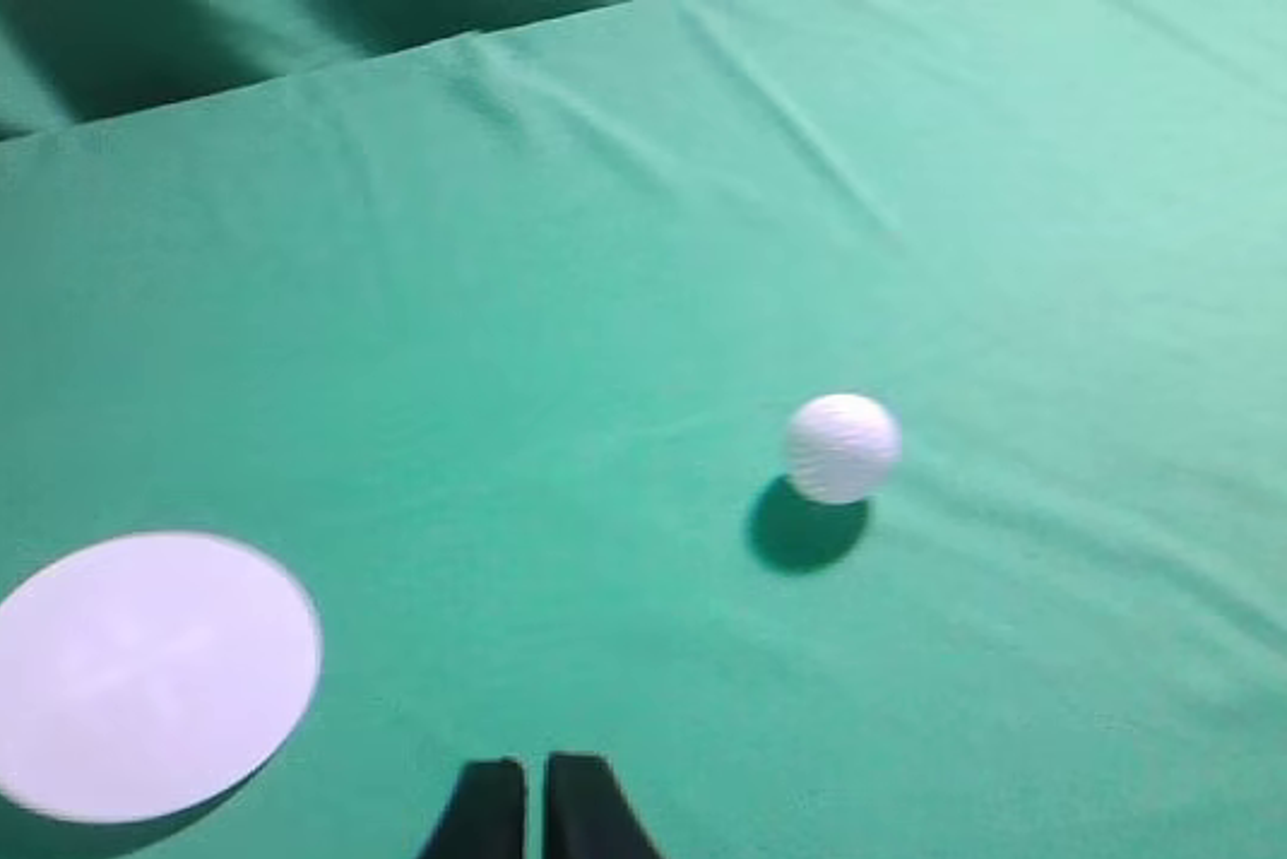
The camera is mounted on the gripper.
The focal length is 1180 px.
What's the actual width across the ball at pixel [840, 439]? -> 3.8 cm.
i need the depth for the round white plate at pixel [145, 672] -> 41.0 cm.
